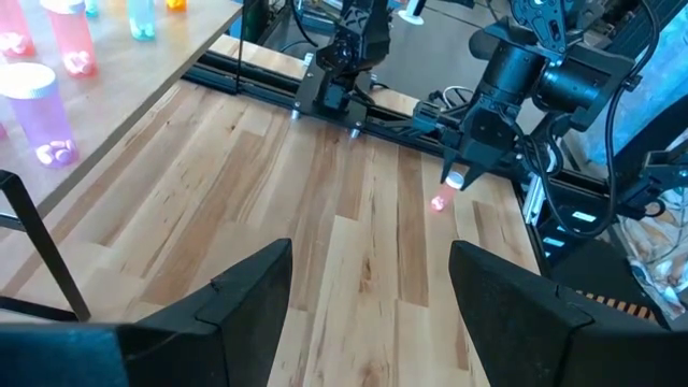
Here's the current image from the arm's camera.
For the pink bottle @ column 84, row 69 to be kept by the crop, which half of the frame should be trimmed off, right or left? right
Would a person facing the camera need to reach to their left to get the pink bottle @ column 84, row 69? no
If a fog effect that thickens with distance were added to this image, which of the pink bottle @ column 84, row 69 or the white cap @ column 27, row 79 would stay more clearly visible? the white cap
